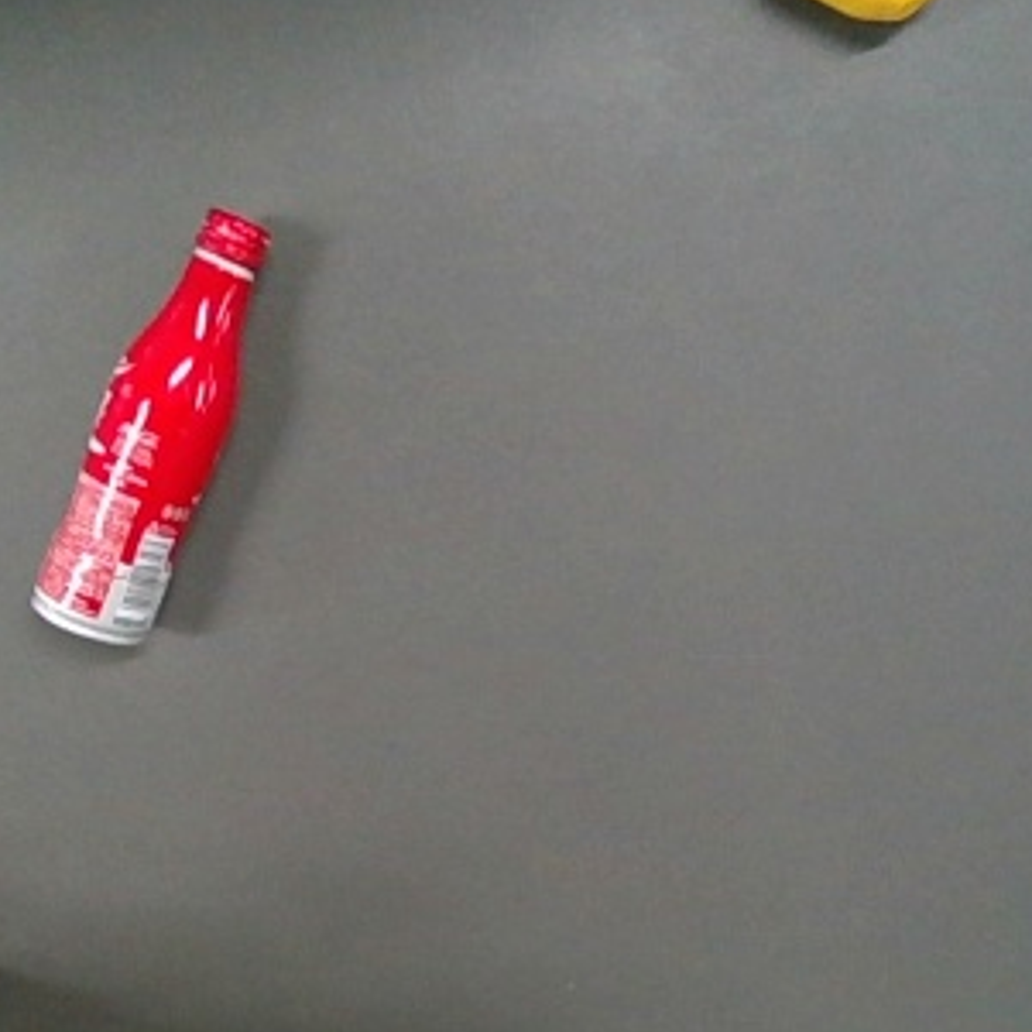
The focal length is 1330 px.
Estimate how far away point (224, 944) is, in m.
0.643
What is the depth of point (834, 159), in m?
0.571
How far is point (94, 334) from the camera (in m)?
0.587
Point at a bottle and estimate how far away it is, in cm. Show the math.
Pixel: (173, 389)
Edge pixels: (79, 635), (242, 217)
Size in pixels = sqrt((242 - 79)**2 + (635 - 217)**2) = 449 px
True size ~ 18.7 cm
Depth = focal length * true size / size in pixels = 1330 * 18.7 / 449 = 55.4 cm
